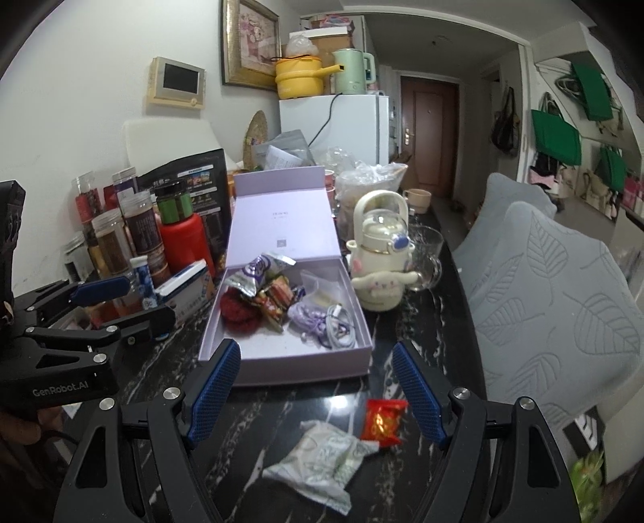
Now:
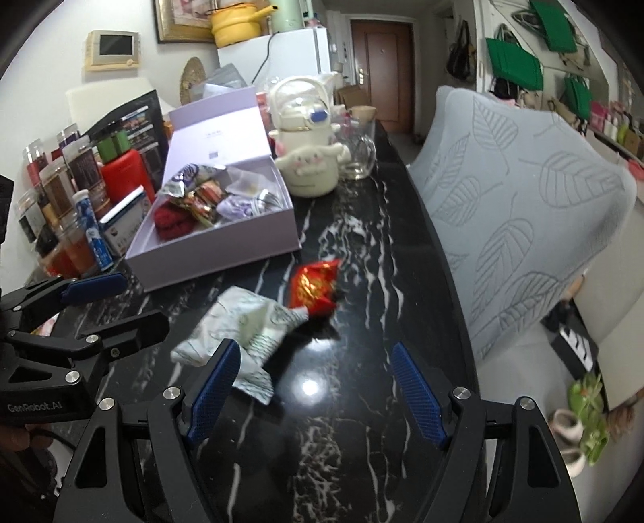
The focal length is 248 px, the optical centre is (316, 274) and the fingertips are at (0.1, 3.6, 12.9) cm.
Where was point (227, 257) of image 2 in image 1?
[301, 374]
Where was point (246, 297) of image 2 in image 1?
[335, 436]
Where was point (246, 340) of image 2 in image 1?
[332, 468]
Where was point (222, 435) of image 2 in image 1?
out of view
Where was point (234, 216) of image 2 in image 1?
[307, 327]
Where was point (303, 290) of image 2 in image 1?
[377, 428]
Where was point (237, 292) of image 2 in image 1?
[325, 429]
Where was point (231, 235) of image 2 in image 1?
[312, 361]
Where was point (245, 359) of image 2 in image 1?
[332, 484]
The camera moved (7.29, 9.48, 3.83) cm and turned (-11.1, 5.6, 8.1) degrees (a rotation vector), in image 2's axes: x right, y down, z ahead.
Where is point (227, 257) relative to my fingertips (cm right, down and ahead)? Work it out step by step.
In image 1: (301, 374)
Lens distortion: too large to triangulate
Depth ~ 28.4 cm
Right of the camera ~ -10.8 cm
Down from the camera ~ -2.0 cm
Offset = (right, down, depth) - fingertips = (-10.8, -2.0, 28.4) - (0.1, 3.6, 12.9) = (-10.9, -5.6, 15.5) cm
Would the fingertips close on that exact spot? no
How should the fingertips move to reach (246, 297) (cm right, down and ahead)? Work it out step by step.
In image 1: (335, 436)
Lens distortion: too large to triangulate
Depth ~ 19.5 cm
Right of the camera ~ -5.7 cm
Down from the camera ~ 1.9 cm
Offset = (right, down, depth) - fingertips = (-5.7, 1.9, 19.5) - (0.1, 3.6, 12.9) = (-5.8, -1.7, 6.6) cm
Would the fingertips close on that exact spot? no
